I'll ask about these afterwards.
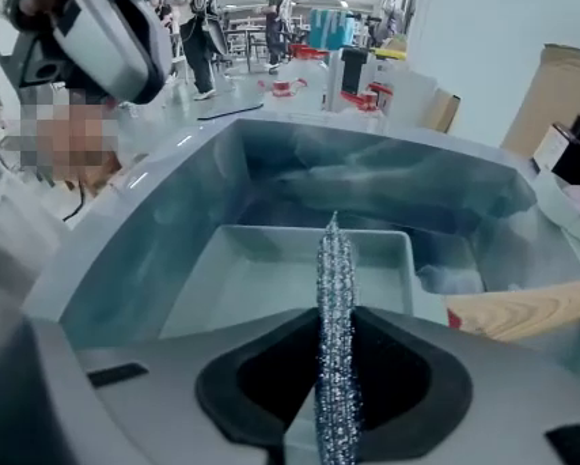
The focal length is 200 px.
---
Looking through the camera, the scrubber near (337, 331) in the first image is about 9.8 centimetres away.
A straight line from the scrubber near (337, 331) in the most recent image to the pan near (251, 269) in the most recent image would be 14.6 centimetres long.
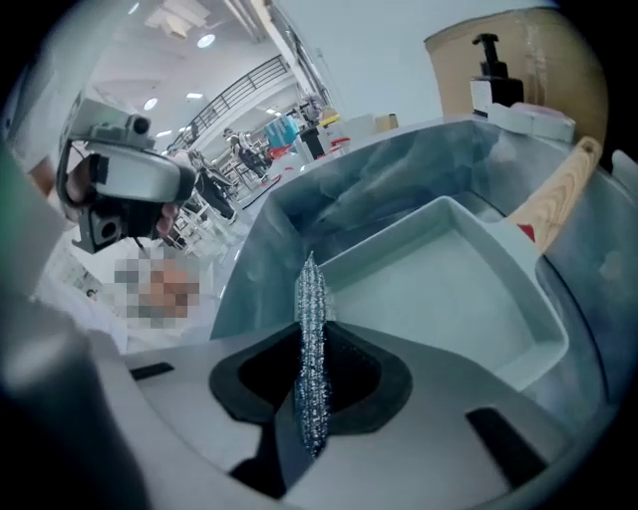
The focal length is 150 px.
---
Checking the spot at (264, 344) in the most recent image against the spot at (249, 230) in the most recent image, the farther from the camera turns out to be the spot at (249, 230) in the most recent image.
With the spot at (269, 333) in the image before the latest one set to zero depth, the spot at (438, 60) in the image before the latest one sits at 55.3 centimetres.
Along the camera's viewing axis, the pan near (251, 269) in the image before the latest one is 22.9 centimetres out.
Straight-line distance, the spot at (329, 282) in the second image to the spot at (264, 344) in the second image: 13.4 centimetres.
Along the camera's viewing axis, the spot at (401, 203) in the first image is 23.5 centimetres out.
